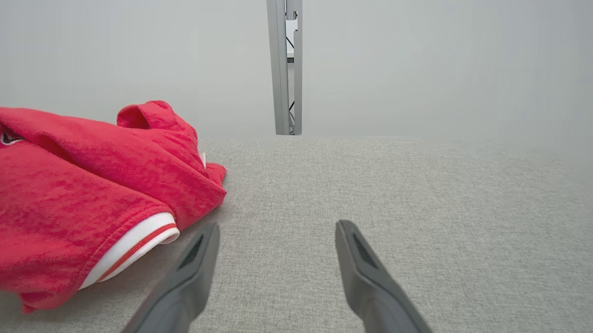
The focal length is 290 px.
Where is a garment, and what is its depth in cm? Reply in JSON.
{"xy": [58, 204], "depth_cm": 15.2}
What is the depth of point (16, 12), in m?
0.628
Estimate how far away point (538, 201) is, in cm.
25.9
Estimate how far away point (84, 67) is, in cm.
68.7
